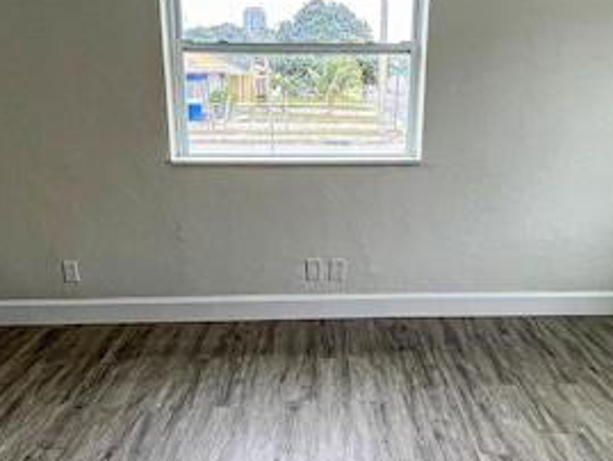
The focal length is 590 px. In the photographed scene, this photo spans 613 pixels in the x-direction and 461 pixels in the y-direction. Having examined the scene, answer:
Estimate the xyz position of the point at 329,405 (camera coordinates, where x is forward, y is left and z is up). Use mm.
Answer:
(2636, -109, -801)

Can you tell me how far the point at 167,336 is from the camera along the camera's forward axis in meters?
3.37

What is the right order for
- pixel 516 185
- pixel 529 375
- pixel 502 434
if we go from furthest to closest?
1. pixel 516 185
2. pixel 529 375
3. pixel 502 434

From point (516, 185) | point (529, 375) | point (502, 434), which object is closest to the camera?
point (502, 434)

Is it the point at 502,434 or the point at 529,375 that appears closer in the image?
the point at 502,434

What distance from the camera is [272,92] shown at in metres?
3.35

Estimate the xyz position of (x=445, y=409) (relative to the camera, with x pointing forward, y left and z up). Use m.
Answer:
(2.59, -0.63, -0.81)

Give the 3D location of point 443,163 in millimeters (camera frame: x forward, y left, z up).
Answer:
(3372, -791, 375)

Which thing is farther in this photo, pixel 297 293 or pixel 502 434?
pixel 297 293

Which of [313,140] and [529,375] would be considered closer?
[529,375]

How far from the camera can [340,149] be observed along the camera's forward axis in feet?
11.3

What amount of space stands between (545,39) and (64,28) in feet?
8.44

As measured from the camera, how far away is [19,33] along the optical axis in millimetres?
3169

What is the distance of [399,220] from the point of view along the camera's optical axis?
11.3 ft

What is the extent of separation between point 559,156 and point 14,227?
315 centimetres

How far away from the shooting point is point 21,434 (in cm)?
245

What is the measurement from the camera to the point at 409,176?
339 cm

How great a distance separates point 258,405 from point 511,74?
87.5 inches

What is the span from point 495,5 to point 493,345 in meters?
1.83

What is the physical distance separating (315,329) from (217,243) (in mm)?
769

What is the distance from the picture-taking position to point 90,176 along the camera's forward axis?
3.35 metres

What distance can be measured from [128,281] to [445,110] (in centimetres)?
209

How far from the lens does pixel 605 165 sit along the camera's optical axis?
3381mm
